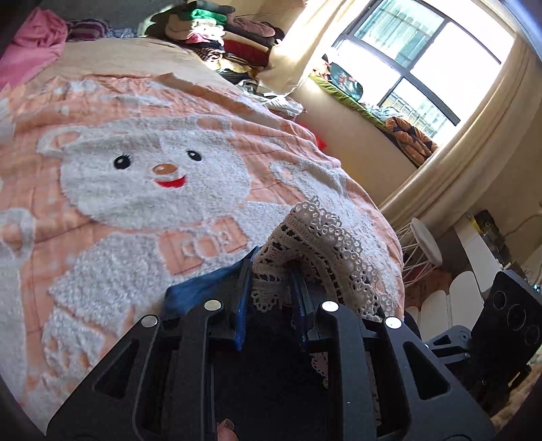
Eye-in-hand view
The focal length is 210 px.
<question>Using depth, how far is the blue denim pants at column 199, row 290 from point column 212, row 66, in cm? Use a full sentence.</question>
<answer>The blue denim pants at column 199, row 290 and point column 212, row 66 are 163 cm apart.</answer>
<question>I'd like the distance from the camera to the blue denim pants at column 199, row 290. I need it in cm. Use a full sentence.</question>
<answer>Along the camera's viewing axis, the blue denim pants at column 199, row 290 is 16 cm out.</answer>
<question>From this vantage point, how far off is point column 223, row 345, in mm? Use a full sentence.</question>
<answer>Point column 223, row 345 lies at roughly 64 mm from the camera.</answer>
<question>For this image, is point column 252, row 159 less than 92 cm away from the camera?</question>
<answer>yes</answer>
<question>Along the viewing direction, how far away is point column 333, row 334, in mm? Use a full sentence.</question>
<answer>Point column 333, row 334 has a depth from the camera of 64 mm.</answer>
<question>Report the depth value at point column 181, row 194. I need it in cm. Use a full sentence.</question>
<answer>Seen from the camera, point column 181, row 194 lies at a depth of 24 cm.</answer>
